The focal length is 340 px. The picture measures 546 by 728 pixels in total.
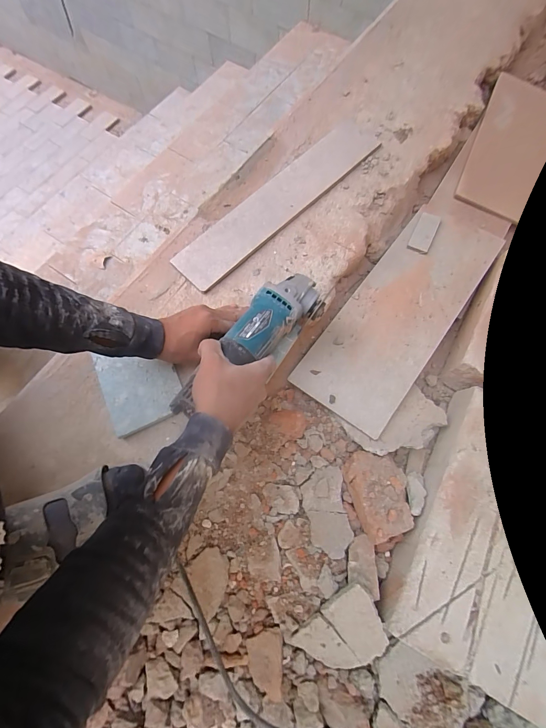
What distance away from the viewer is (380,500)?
0.442m

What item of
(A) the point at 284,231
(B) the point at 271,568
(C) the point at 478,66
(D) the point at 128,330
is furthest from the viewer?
(C) the point at 478,66

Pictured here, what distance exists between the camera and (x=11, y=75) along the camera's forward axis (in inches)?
74.83

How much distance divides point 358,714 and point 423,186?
2.674ft

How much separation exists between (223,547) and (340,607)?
0.164 meters

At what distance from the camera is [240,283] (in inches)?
20.60

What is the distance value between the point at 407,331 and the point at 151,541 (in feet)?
1.476

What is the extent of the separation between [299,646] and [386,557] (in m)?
0.154

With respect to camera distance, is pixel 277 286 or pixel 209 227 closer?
pixel 277 286

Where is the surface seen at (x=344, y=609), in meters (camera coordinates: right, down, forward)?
(0.086, 0.295, 0.403)

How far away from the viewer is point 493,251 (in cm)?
57.6

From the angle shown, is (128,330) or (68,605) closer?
(68,605)

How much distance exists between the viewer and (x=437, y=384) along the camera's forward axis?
1.815ft

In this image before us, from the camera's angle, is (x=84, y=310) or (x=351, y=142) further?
(x=351, y=142)

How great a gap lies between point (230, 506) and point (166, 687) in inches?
8.03

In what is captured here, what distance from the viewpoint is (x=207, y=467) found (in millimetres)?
298

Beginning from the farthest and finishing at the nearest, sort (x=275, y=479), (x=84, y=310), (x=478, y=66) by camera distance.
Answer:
(x=478, y=66)
(x=275, y=479)
(x=84, y=310)

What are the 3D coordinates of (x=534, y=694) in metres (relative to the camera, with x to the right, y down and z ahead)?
(0.284, 0.359, 0.365)

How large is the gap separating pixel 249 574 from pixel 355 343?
0.357 m

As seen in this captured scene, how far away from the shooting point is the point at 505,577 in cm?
40.1

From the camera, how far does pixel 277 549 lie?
44.7 cm

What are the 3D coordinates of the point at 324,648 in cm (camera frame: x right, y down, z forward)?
(6.1, 34.2, 40.4)

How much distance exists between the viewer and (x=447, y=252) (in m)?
0.579
